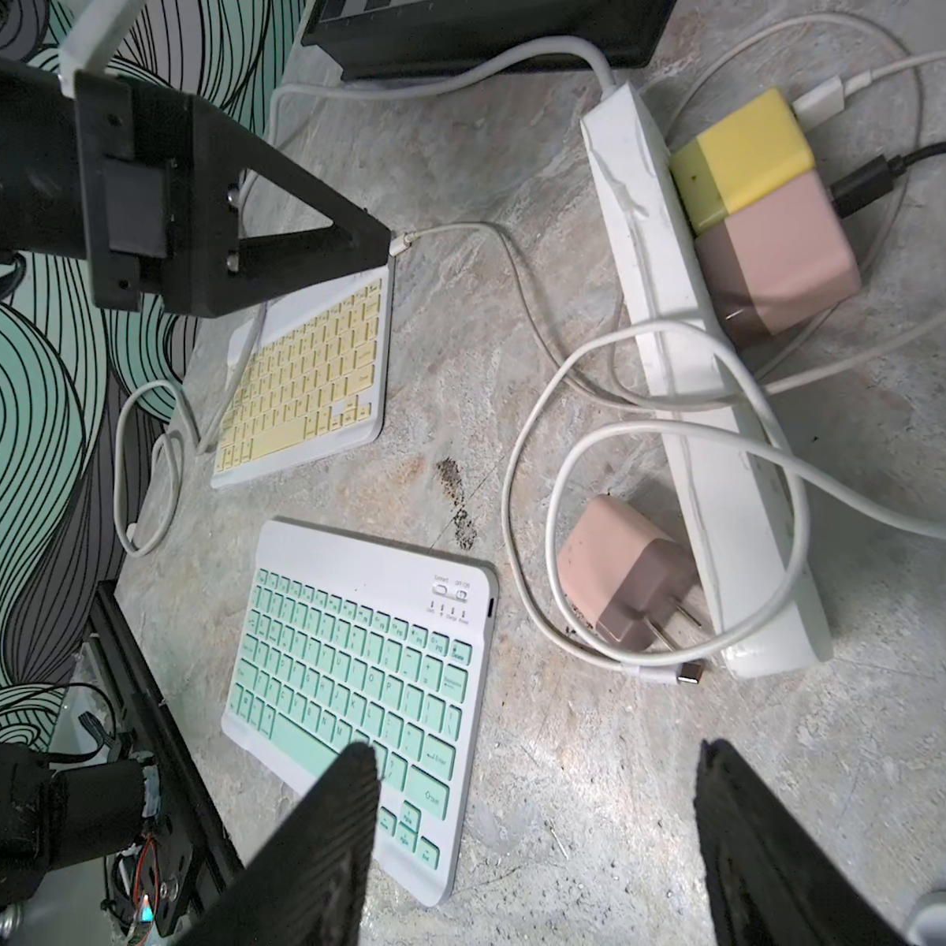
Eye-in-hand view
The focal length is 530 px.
<question>When packing items in order from the camera's right side to its left side, would the gripper be packed after the yellow charger at (750, 152)?</question>
<answer>Yes.</answer>
<question>Holding the gripper still, which way must the white power strip be shifted, left or right as the camera sees it, to end up at the gripper?</question>
<answer>Left.</answer>
